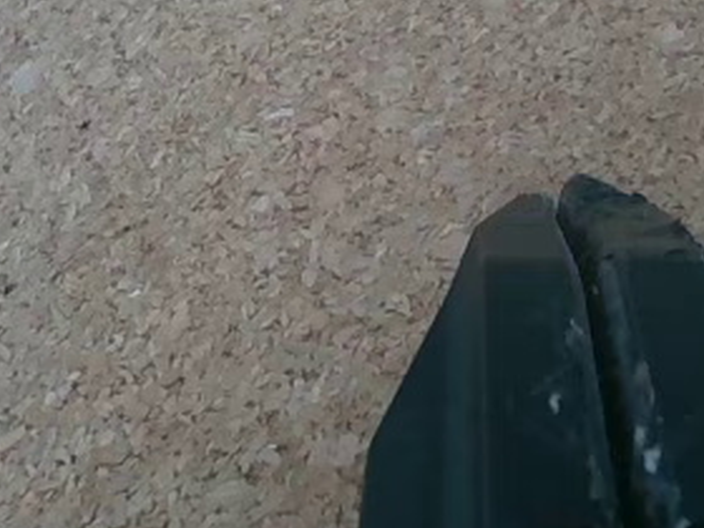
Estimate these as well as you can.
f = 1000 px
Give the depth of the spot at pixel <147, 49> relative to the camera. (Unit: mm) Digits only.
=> 136
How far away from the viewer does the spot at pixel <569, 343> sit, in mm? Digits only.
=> 69
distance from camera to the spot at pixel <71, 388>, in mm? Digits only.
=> 113
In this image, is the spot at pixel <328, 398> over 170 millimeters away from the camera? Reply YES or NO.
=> NO
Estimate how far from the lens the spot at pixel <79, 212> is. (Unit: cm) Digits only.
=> 12.5
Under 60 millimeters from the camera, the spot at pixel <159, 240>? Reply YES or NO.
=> NO
